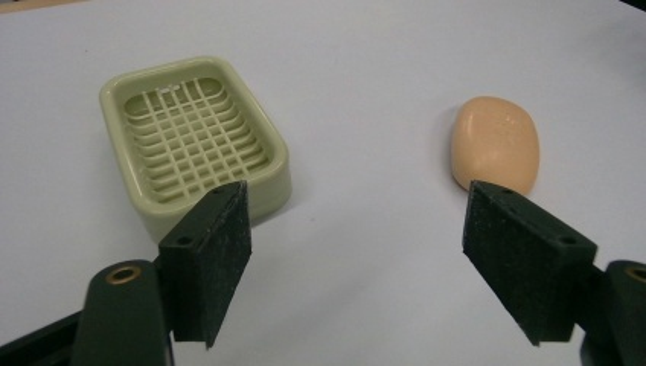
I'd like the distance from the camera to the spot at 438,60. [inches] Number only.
12.3
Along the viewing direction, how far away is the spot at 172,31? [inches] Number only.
12.0
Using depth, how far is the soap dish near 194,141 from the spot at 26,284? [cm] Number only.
11.0
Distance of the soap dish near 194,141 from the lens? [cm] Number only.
20.8
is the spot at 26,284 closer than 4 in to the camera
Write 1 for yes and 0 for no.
0
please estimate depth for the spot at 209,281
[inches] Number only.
2.8
